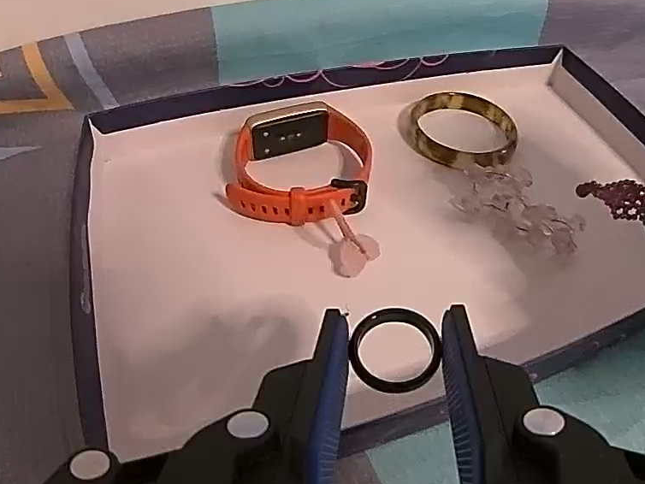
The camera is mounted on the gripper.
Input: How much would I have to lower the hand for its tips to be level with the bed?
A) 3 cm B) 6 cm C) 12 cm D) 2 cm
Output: B
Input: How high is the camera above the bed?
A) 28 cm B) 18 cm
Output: B
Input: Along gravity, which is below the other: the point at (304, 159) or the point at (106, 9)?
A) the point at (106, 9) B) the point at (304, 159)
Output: B
